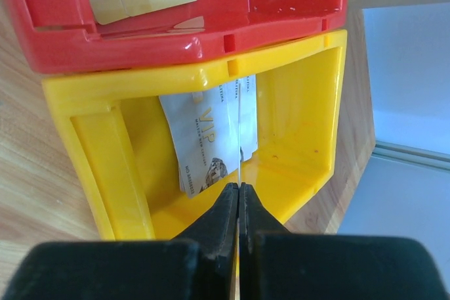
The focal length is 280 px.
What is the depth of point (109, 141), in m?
0.120
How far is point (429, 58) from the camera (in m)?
0.446
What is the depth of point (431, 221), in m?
0.571
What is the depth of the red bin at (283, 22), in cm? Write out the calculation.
Real span ≈ 12.7 cm
Edge pixels: (18, 36), (302, 36)
Span in the image = 302 - 18 = 284 px
Depth = focal length × real span / span in the image = 280 × 12.7 / 284 = 12.5 cm
